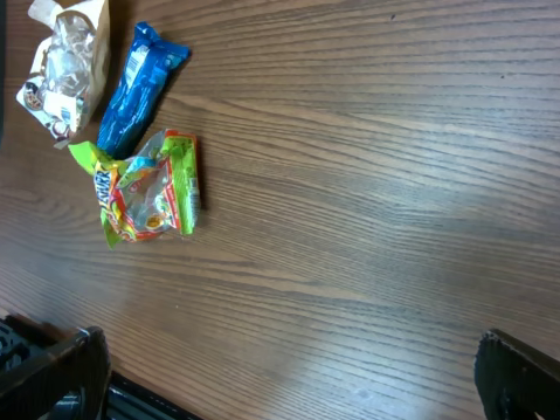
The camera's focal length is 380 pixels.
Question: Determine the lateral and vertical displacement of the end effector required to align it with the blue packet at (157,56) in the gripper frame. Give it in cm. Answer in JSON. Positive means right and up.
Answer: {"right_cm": -14.2, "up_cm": 5.2}

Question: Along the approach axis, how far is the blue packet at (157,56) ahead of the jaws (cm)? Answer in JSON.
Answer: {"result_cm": 35.5}

